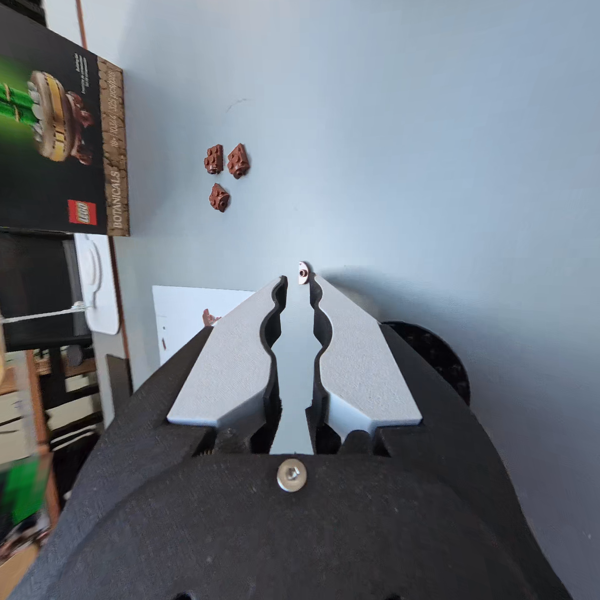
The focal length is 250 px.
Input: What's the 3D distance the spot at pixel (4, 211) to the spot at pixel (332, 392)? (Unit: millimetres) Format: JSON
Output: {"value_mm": 355}
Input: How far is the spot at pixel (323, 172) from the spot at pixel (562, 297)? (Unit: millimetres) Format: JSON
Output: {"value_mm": 127}
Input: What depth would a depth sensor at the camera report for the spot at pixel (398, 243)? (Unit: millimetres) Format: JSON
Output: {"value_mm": 130}
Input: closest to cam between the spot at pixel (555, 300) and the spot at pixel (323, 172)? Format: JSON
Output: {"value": "spot at pixel (555, 300)"}
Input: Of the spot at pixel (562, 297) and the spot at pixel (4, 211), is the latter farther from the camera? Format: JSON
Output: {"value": true}
